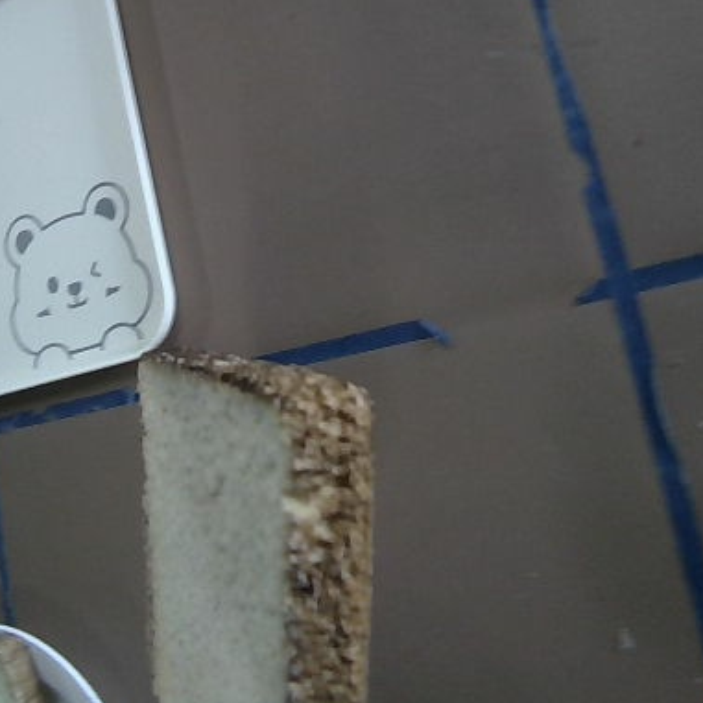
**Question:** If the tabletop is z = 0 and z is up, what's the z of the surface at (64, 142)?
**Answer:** approx. 0.0 centimetres

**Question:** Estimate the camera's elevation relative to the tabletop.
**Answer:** approx. 40.1 centimetres

